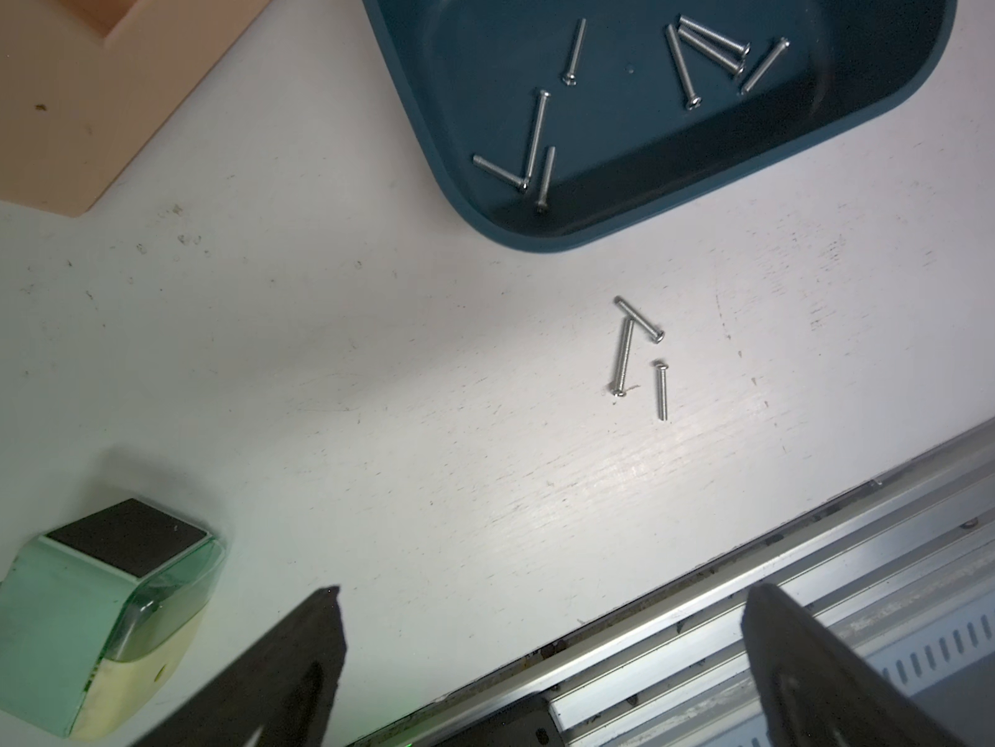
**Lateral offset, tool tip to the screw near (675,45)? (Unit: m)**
0.071 to the right

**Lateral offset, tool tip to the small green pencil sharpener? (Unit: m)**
0.202 to the left

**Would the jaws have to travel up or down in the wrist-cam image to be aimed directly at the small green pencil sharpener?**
down

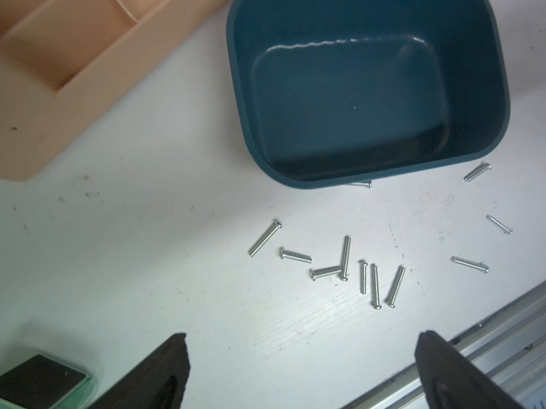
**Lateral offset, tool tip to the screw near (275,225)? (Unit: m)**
0.031 to the left

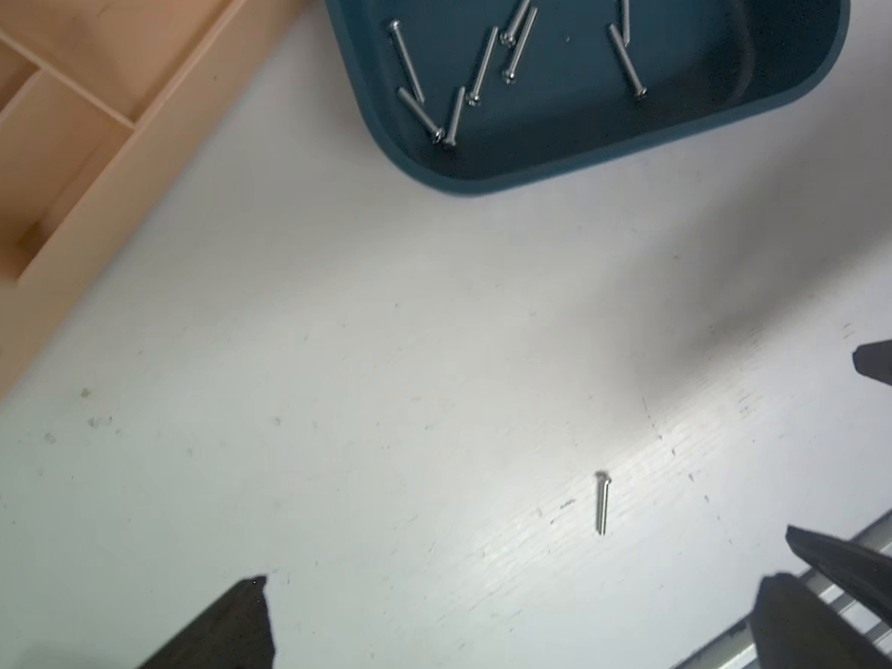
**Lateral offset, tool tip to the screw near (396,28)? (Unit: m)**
0.068 to the left

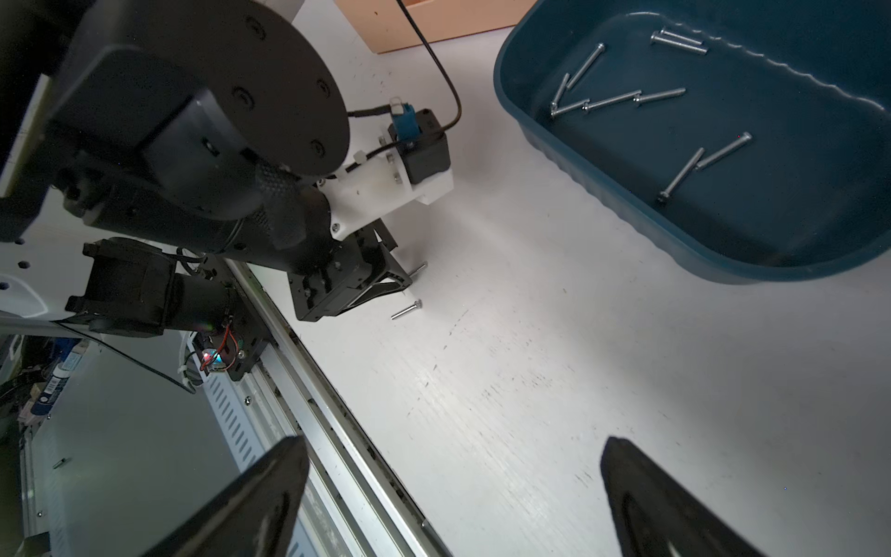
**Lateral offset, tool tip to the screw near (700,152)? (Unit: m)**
0.181 to the right

